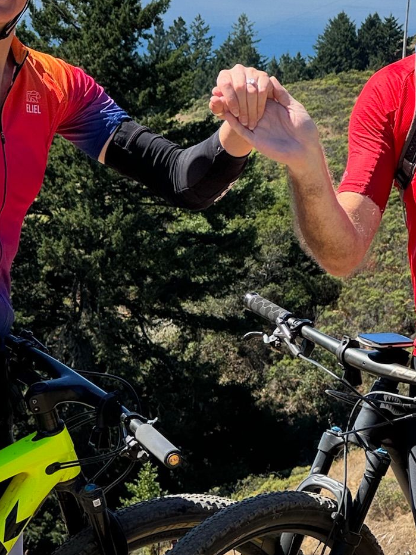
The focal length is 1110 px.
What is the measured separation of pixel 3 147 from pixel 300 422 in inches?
1075

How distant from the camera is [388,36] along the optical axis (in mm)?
78087

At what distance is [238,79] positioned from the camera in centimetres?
273

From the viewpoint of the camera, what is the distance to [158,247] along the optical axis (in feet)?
101

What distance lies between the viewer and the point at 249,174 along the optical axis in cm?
3309

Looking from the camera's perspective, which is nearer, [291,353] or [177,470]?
[291,353]

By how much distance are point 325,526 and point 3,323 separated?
3.44 ft

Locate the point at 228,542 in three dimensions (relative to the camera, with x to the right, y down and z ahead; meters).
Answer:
(0.05, 0.70, 2.89)

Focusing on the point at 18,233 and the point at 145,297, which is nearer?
the point at 18,233

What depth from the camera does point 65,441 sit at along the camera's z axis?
2.96 meters

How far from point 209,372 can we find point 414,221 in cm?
2853

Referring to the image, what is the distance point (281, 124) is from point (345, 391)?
84 centimetres

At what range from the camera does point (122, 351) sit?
98.8 ft

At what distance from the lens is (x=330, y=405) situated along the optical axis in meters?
29.4

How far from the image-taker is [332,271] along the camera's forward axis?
2967 millimetres

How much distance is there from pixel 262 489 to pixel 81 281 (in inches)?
509

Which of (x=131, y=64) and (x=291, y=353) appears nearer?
(x=291, y=353)

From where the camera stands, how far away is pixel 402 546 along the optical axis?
28.1 feet

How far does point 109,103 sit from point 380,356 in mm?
1093

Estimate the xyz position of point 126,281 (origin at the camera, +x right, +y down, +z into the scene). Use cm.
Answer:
(-228, 13, 3112)

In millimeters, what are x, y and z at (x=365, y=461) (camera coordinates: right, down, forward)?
(447, 520, 3141)
